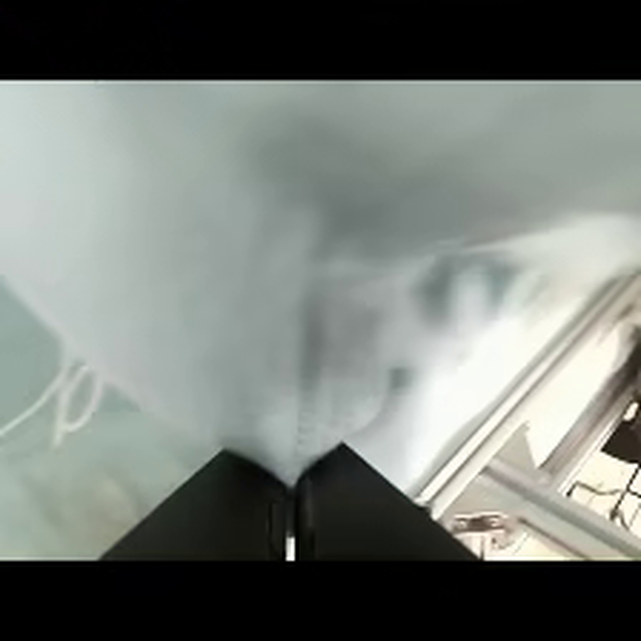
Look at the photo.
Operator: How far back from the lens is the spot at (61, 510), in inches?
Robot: 7.7 inches
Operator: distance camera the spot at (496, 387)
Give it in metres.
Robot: 0.380 metres
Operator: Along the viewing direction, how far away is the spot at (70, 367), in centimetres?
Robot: 17.8 centimetres
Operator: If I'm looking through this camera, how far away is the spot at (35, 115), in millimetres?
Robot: 145 millimetres
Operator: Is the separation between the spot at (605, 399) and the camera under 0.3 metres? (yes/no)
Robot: No
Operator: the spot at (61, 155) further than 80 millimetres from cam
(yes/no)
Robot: Yes
